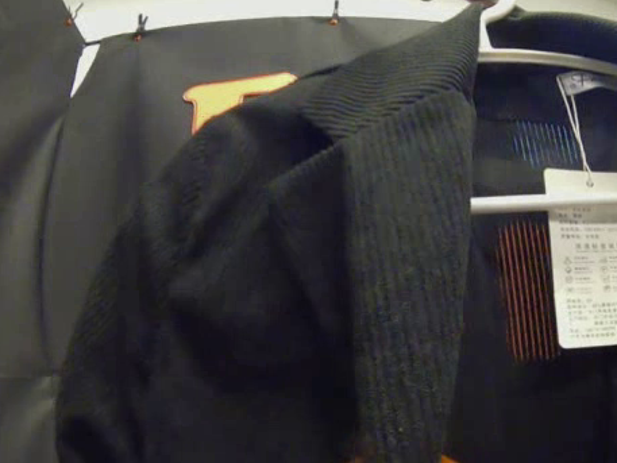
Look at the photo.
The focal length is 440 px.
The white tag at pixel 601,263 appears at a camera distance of 5.8 inches.
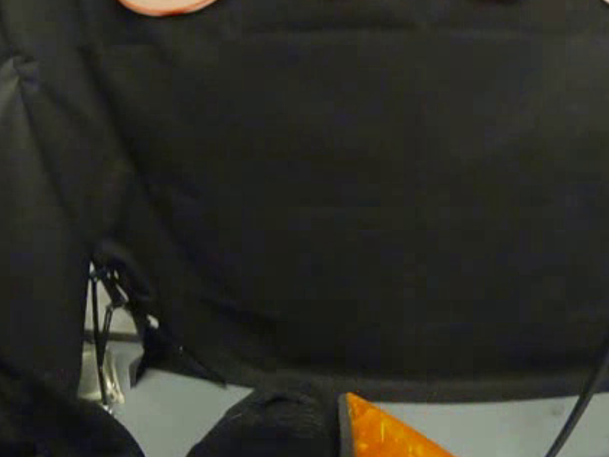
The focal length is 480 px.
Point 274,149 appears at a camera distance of 34.1 inches.
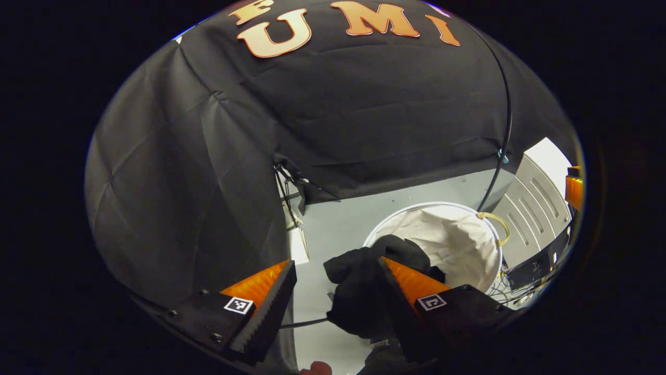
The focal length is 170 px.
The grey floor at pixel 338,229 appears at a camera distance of 36.0 inches.
